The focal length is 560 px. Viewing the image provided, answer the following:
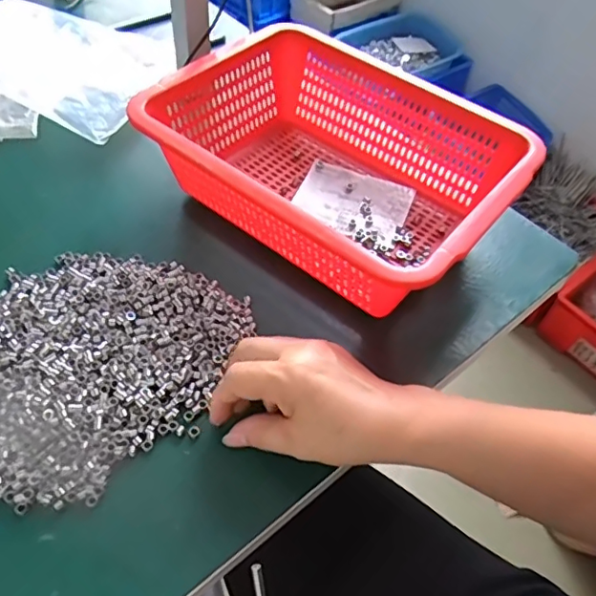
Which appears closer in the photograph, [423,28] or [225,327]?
[225,327]

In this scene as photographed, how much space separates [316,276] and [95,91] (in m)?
0.340

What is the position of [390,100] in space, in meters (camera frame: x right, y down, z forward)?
(0.091, -0.194, 0.551)

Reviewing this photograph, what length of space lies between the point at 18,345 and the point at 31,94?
31.8 centimetres

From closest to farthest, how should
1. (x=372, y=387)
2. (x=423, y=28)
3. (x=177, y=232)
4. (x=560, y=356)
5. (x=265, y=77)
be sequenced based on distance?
(x=372, y=387) < (x=177, y=232) < (x=265, y=77) < (x=560, y=356) < (x=423, y=28)

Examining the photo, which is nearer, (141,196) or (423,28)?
(141,196)

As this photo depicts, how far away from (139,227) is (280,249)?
143 millimetres

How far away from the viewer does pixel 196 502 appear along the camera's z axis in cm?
37.0

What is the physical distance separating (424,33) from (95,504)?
6.311 feet

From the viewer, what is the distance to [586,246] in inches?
59.34

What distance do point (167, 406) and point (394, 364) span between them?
0.183 m

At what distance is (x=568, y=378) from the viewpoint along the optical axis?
136.9cm

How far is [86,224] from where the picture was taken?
53.4 centimetres

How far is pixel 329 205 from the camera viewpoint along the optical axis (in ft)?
1.811

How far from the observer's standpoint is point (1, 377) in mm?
406

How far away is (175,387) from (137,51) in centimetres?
47.3

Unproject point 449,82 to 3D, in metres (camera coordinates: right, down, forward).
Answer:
(0.491, -0.699, 1.818)

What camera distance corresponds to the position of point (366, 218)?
53.9 cm

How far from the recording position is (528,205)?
158.5 cm

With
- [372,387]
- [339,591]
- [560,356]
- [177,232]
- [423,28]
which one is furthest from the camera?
[423,28]

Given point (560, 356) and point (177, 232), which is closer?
point (177, 232)

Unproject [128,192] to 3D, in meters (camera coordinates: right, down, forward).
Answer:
(-0.166, -0.104, 0.550)

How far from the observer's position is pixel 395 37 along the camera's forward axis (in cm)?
184.6
